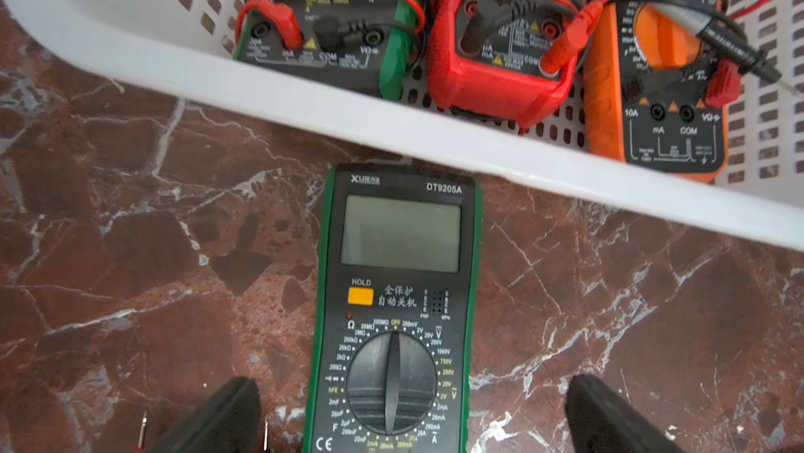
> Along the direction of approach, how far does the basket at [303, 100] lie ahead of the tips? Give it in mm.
about 35 mm
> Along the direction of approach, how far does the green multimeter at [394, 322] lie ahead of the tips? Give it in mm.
about 58 mm
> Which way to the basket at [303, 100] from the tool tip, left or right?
left
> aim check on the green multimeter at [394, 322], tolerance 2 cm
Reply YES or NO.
NO
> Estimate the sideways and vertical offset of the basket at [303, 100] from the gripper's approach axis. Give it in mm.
32 mm left; 72 mm up
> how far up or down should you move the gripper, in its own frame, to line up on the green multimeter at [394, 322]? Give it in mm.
32 mm down
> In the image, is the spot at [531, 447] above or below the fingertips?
below
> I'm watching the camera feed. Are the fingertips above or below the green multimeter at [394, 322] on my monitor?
below
